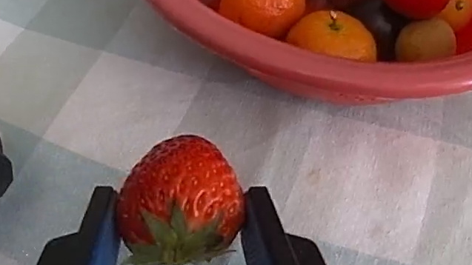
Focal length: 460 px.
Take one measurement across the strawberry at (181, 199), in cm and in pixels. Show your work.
Actual span ≈ 3.2 cm
Edge pixels: (116, 209), (241, 191)
Span in the image = sqrt((241 - 116)^2 + (209 - 191)^2) = 126 px
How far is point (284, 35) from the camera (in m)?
0.18
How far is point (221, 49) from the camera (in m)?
0.14
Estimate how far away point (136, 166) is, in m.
0.12
